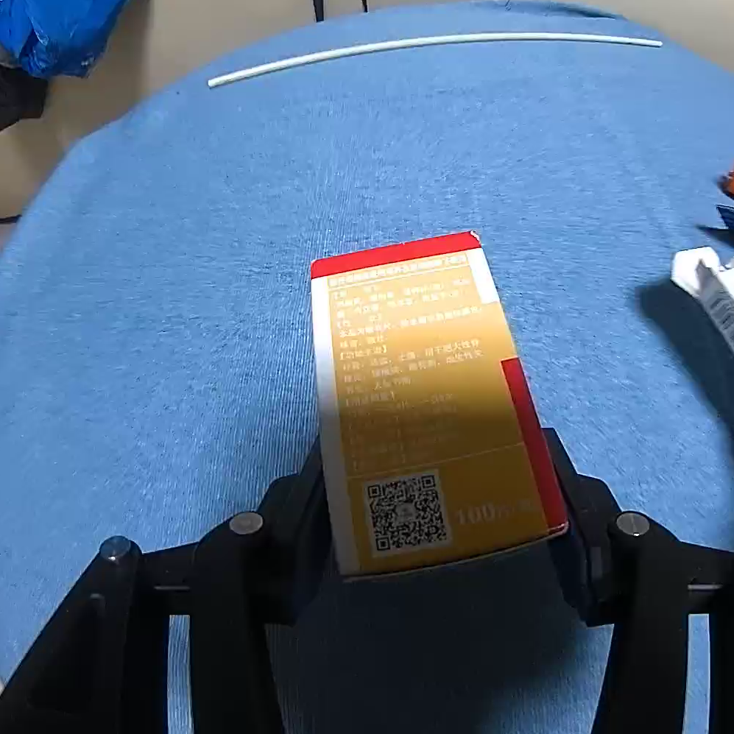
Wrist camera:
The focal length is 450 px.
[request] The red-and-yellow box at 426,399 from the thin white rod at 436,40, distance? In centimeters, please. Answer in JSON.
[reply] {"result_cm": 42.0}
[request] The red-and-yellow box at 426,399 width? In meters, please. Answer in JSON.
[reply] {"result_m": 0.046}
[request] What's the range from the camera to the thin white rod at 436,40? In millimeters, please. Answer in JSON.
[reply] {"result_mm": 392}
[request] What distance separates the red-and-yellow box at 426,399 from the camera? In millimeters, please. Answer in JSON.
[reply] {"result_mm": 96}
